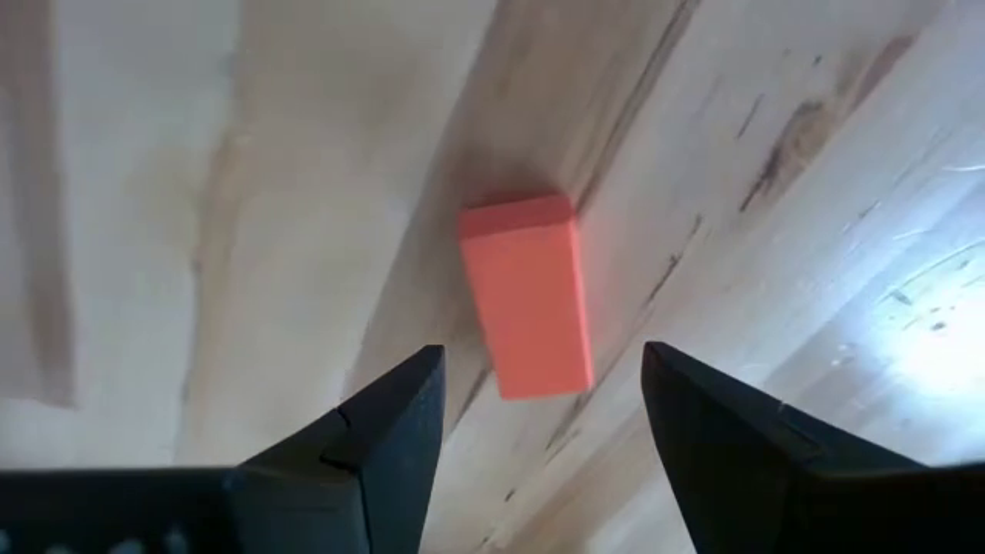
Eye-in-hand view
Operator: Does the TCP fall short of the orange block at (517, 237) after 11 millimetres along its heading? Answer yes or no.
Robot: Yes.
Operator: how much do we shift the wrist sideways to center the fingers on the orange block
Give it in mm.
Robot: 7 millimetres left.
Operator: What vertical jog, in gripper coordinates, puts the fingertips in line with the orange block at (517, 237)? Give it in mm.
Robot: 22 millimetres up.
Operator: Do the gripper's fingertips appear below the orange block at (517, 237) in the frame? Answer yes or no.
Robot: Yes.
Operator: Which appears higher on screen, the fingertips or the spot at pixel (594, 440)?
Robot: The fingertips.
